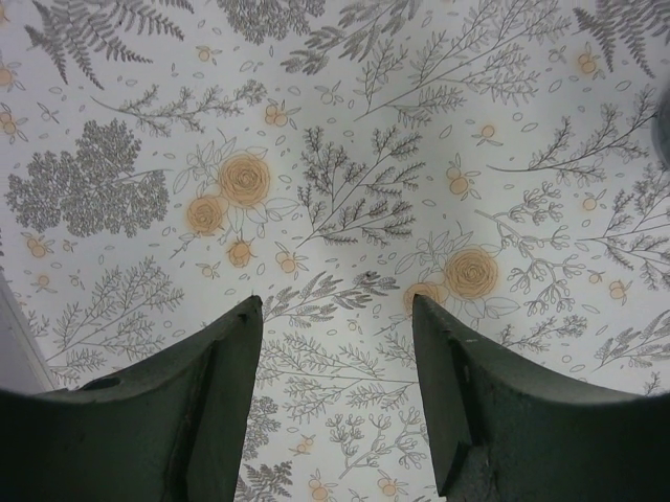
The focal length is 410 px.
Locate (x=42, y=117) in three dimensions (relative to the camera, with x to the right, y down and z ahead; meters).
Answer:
(-0.227, -0.102, 0.308)

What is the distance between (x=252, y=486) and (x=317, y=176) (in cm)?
26.2

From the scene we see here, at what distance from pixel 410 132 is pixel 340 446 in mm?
250

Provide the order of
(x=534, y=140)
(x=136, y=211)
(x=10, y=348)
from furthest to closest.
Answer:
(x=10, y=348)
(x=136, y=211)
(x=534, y=140)

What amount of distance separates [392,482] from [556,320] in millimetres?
183

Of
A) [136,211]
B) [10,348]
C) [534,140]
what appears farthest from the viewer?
[10,348]

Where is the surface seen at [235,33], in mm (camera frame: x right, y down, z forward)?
(-76, -156, 290)

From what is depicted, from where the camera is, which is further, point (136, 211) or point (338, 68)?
point (136, 211)

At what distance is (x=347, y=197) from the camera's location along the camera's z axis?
30.1 cm

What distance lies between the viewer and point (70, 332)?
0.331 m

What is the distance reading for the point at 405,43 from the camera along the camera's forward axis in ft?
0.929

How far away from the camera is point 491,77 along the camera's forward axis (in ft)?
0.927

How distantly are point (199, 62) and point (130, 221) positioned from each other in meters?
0.130

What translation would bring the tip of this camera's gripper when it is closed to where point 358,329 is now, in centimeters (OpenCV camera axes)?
(1.5, 4.0, 16.6)

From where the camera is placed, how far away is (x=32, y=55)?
0.989ft

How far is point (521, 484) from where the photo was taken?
0.066 meters

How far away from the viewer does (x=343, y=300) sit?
0.312 m

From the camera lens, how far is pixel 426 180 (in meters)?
0.295

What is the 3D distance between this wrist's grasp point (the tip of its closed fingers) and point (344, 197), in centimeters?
16.3

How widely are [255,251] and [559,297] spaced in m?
0.229

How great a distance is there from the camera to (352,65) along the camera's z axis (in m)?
0.288

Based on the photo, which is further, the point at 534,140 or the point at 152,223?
the point at 152,223

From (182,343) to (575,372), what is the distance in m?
0.308

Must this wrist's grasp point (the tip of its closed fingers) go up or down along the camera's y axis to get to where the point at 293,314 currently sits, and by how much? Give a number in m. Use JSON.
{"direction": "down", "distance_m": 0.028}

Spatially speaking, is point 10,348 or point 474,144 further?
point 10,348

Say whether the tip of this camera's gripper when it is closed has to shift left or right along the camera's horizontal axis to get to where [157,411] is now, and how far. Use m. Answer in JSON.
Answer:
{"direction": "left", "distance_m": 0.027}

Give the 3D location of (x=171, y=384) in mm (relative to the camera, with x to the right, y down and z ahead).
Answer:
(-30, 24, 73)
